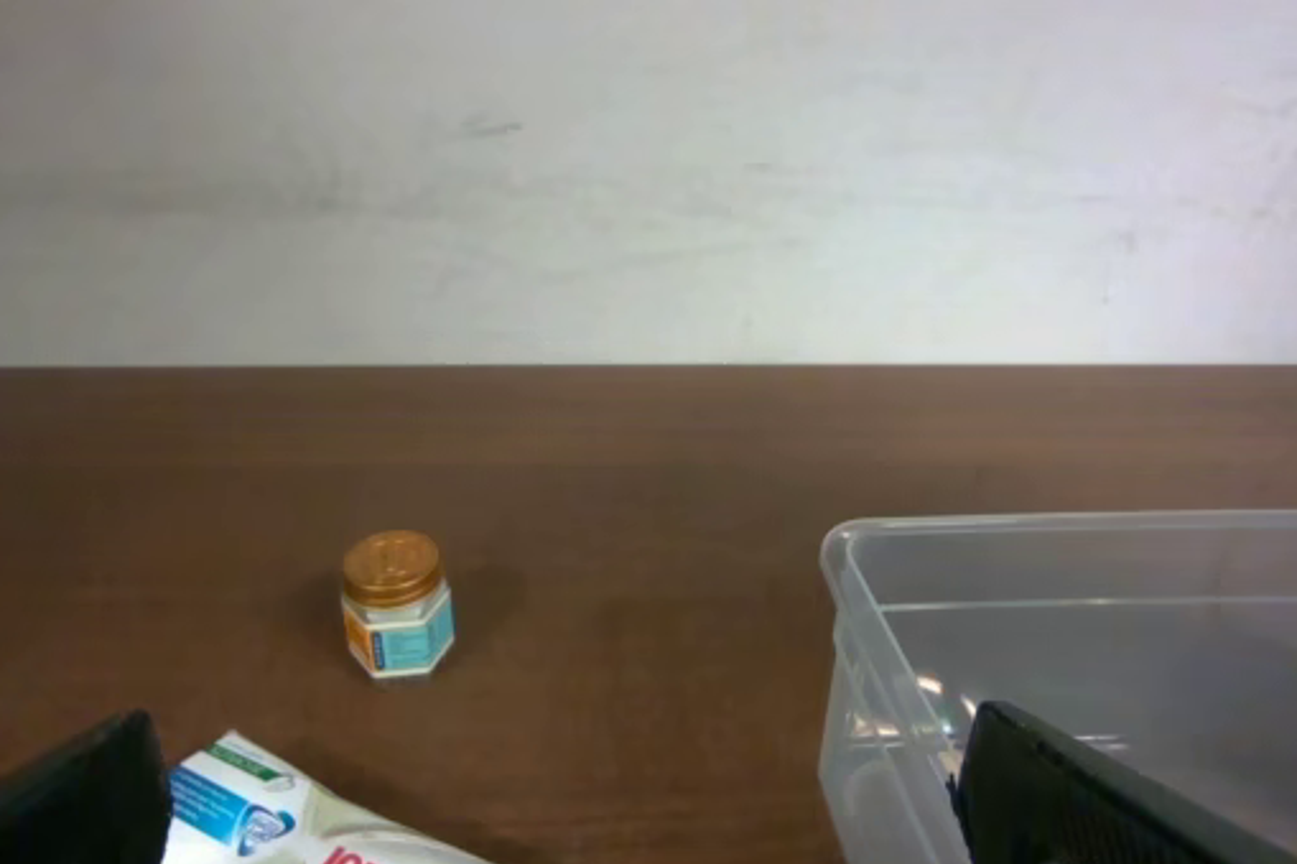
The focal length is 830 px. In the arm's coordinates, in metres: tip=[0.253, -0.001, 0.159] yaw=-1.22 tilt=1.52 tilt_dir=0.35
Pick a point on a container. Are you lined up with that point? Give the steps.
Container: pixel (1175, 628)
Spot straight below the gripper: below the image
Gap right in the image ≈ 0.215 m
Gap up in the image ≈ 0.156 m
Image right, in the arm's axes = (cos(yaw), sin(yaw)) = (cos(-1.22), sin(-1.22)) = (0.344, -0.939)
Image up, in the arm's axes = (-sin(yaw), cos(yaw)) = (0.939, 0.344)
Move = gap right · image right + gap up · image up = 0.215 · (0.344, -0.939) + 0.156 · (0.939, 0.344) = (0.220, -0.148) m
New position = tip + move = (0.253, -0.001) + (0.220, -0.148) = (0.473, -0.149) m
Distance to move = √(0.220² + (-0.148)²) = 0.265 m
Lined up (within 0.02 m)? 0.265 ≥ 0.02, so no
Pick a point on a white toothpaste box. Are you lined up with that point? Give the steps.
White toothpaste box: pixel (281, 852)
Spot straight below the gripper: below the image
Gap right in the image ≈ -0.081 m
Gap up in the image ≈ 0.086 m
Image right, in the arm's axes = (cos(yaw), sin(yaw)) = (cos(-1.22), sin(-1.22)) = (0.344, -0.939)
Image up, in the arm's axes = (-sin(yaw), cos(yaw)) = (0.939, 0.344)
Move = gap right · image right + gap up · image up = -0.081 · (0.344, -0.939) + 0.086 · (0.939, 0.344) = (0.053, 0.106) m
New position = tip + move = (0.253, -0.001) + (0.053, 0.106) = (0.306, 0.105) m
Distance to move = √(0.053² + 0.106²) = 0.119 m
Lined up (within 0.02 m)? 0.119 ≥ 0.02, so no
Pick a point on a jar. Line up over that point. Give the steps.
Jar: pixel (396, 590)
Spot straight below the gripper: below the image
Gap right in the image ≈ -0.066 m
Gap up in the image ≈ 0.191 m
Image right, in the arm's axes = (cos(yaw), sin(yaw)) = (cos(-1.22), sin(-1.22)) = (0.344, -0.939)
Image up, in the arm's axes = (-sin(yaw), cos(yaw)) = (0.939, 0.344)
Move = gap right · image right + gap up · image up = -0.066 · (0.344, -0.939) + 0.191 · (0.939, 0.344) = (0.157, 0.128) m
New position = tip + move = (0.253, -0.001) + (0.157, 0.128) = (0.410, 0.127) m
Distance to move = √(0.157² + 0.128²) = 0.203 m
Already lined up (within 0.02 m)? 0.203 ≥ 0.02, so no
